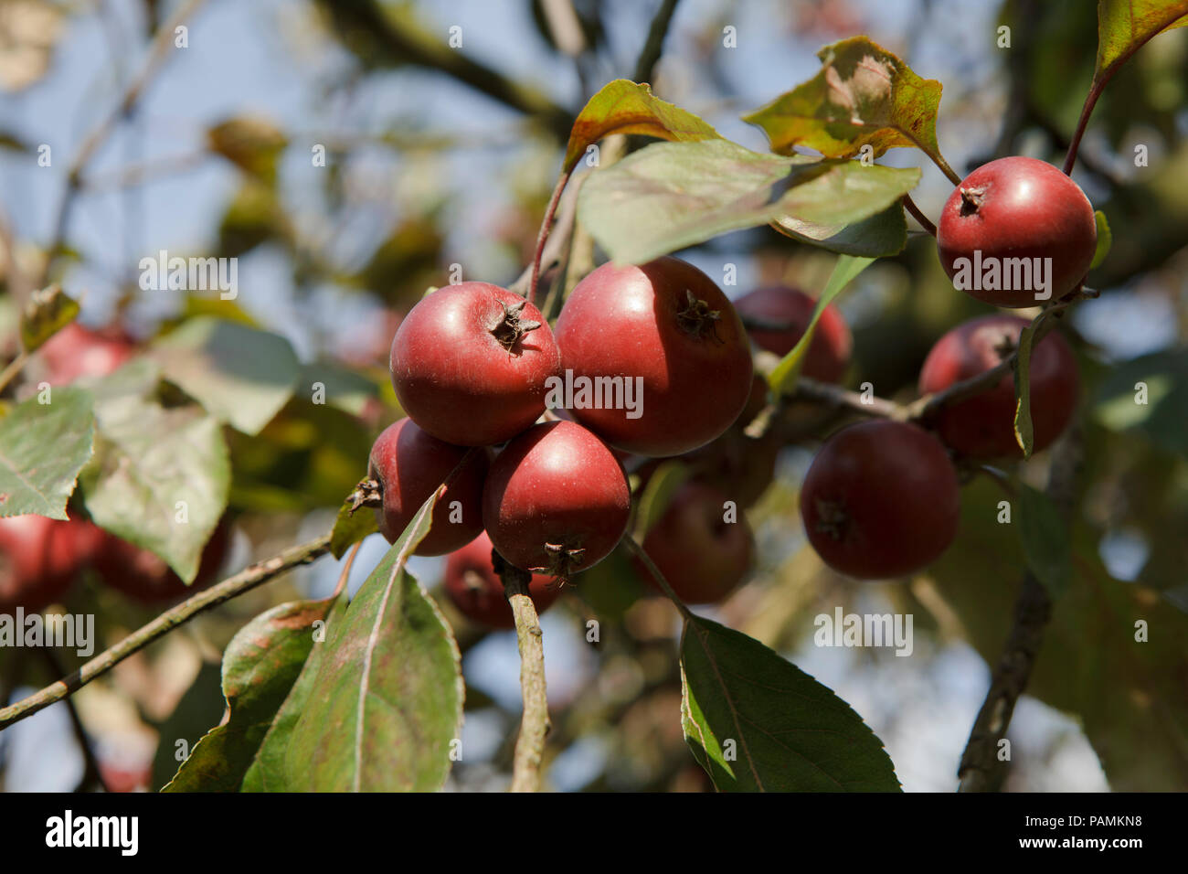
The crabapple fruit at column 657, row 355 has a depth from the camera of 30.5 cm.
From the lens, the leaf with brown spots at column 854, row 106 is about 30.6 cm away.
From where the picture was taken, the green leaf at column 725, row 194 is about 27.8 cm away.
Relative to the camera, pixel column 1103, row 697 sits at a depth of 45.7 cm.
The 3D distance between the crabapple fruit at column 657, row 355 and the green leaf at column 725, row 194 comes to 4.2 cm.
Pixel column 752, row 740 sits 32.6 cm from the camera.
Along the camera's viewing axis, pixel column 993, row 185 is 29.6 cm out.
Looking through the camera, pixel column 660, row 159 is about 28.3 cm away.
